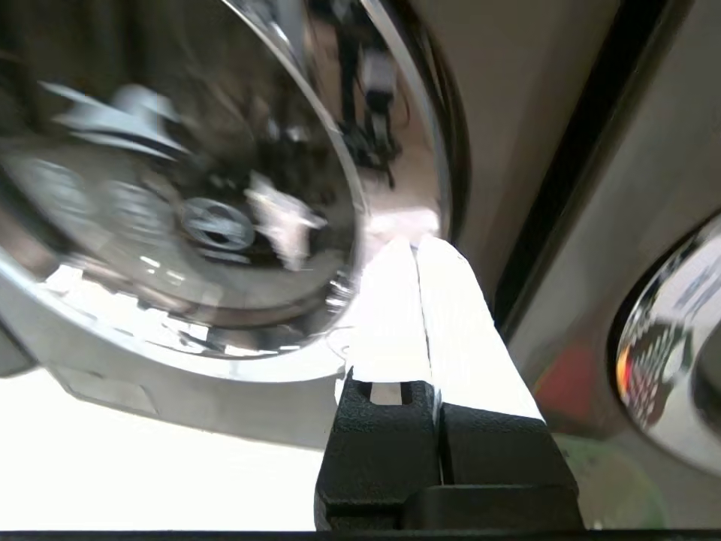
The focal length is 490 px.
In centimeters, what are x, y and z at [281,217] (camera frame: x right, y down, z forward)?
(-6.9, -4.6, 42.7)

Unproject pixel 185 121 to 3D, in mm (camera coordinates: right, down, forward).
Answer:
(-127, -108, 357)

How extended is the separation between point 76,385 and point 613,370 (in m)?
0.800

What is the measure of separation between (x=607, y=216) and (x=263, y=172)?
0.273 m

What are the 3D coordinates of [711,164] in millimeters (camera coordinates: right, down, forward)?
(230, -69, 309)

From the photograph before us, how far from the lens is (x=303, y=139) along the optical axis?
35.6 centimetres

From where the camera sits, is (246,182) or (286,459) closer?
(246,182)

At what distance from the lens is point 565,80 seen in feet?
1.064

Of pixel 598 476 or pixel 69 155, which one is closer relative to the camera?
pixel 69 155

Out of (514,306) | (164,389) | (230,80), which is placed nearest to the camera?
(230,80)

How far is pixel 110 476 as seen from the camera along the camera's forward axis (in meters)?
0.809

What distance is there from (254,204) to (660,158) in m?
0.310

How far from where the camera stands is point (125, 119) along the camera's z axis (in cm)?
36.3

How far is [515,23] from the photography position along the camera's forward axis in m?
0.292

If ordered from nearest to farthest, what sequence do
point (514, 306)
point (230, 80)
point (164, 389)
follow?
point (230, 80), point (514, 306), point (164, 389)

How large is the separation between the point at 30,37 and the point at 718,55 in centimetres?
42.4

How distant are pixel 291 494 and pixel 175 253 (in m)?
0.503

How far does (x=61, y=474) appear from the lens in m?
0.807

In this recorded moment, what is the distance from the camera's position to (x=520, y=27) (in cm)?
29.3

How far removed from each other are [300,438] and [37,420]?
46.4 centimetres

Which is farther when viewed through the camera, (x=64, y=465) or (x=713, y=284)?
(x=64, y=465)

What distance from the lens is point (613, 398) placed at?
20.95 inches

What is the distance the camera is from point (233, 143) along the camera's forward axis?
14.58 inches
